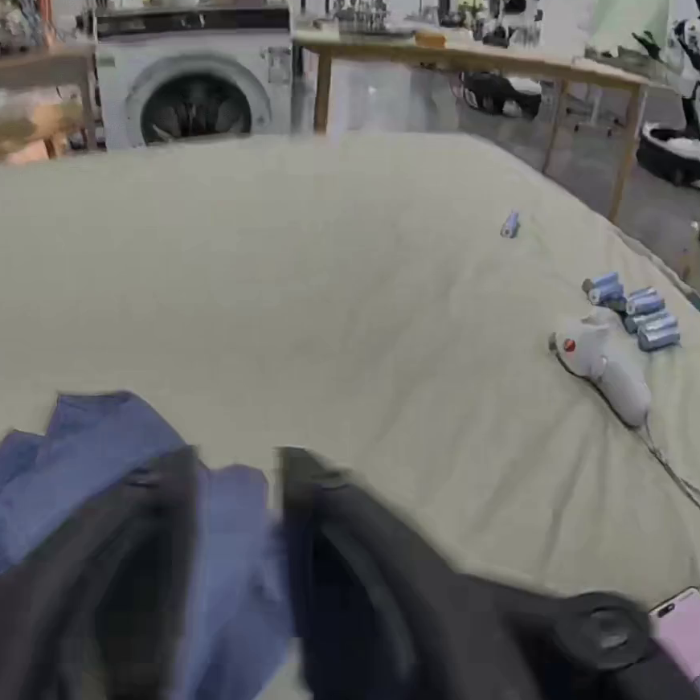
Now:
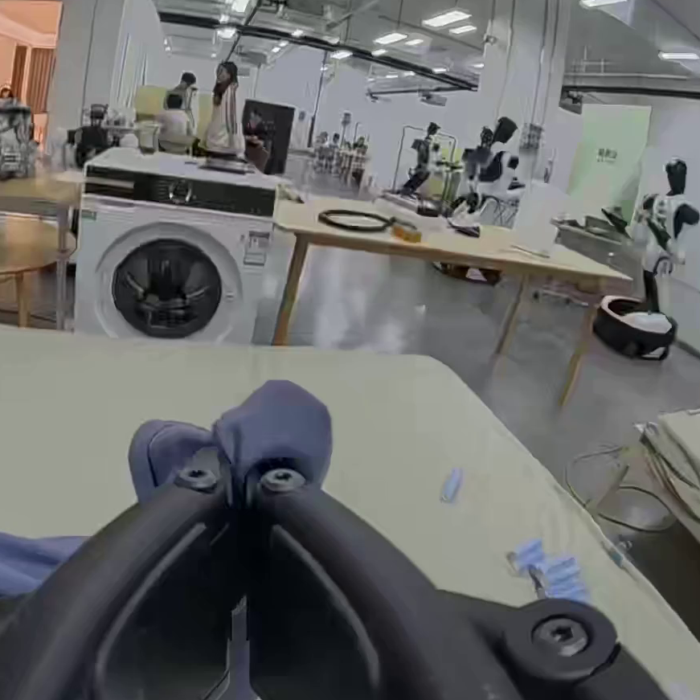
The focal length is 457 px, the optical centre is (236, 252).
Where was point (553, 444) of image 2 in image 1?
hidden
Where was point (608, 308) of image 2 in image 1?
[650, 135]
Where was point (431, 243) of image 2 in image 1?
[456, 47]
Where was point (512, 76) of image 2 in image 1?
out of view
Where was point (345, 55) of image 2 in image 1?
out of view
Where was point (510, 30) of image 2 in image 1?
out of view
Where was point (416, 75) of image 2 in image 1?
out of view
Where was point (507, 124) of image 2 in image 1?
out of view
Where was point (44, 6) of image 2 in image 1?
out of view
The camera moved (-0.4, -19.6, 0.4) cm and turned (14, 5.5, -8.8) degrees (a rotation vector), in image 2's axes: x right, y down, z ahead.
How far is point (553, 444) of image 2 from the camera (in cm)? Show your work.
Match in image 1: hidden, so can't triangulate
Depth ~ 165.3 cm
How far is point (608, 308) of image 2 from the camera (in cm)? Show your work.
Match in image 1: (650, 135)
Lens distortion: too large to triangulate
Depth ~ 281.9 cm
